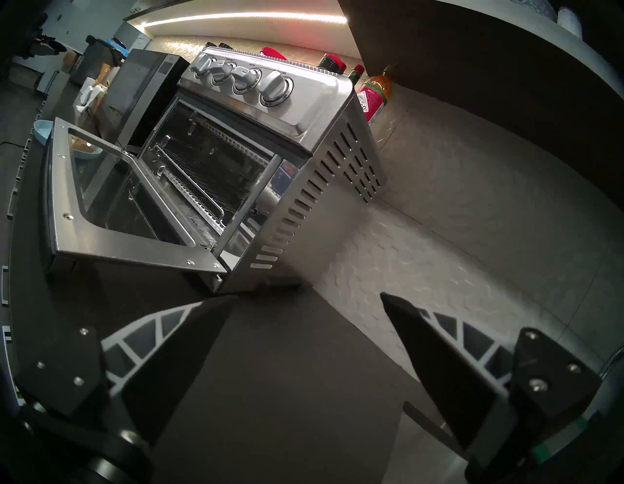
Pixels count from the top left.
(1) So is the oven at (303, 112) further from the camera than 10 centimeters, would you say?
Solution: Yep.
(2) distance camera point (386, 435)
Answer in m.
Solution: 0.285 meters.
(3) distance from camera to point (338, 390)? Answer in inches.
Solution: 12.7 inches.
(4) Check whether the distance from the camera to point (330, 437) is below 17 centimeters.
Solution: Nope.
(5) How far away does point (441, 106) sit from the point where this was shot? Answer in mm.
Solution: 570 millimeters.
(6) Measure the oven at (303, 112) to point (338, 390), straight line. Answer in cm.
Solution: 38.0 centimeters.
